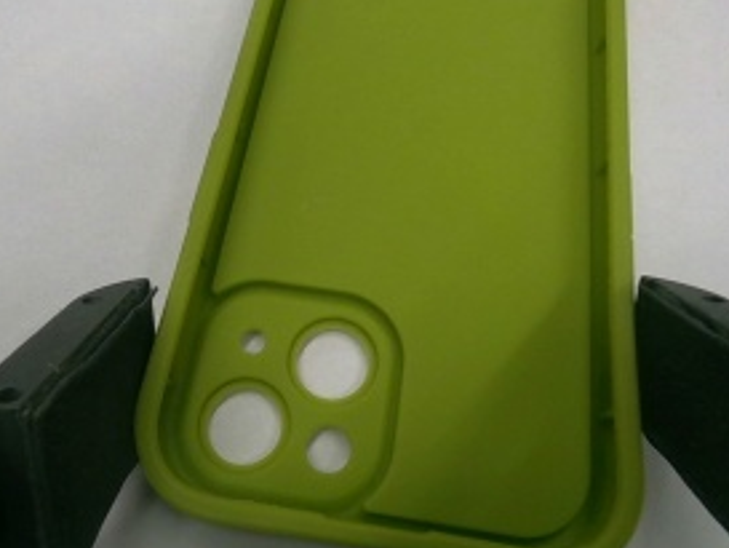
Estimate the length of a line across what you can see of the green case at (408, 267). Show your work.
True size: about 7.0 cm
Edge pixels: (180, 267), (628, 267)
Size in pixels = 628 - 180 = 448 px
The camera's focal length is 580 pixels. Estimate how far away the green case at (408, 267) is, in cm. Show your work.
Depth = focal length * true size / size in pixels = 580 * 7.0 / 448 = 9.1 cm
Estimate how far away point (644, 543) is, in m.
0.089
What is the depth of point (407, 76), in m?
0.109
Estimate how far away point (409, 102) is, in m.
0.107
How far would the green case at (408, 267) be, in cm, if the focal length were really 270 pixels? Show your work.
Depth = focal length * true size / size in pixels = 270 * 7.0 / 448 = 4.2 cm
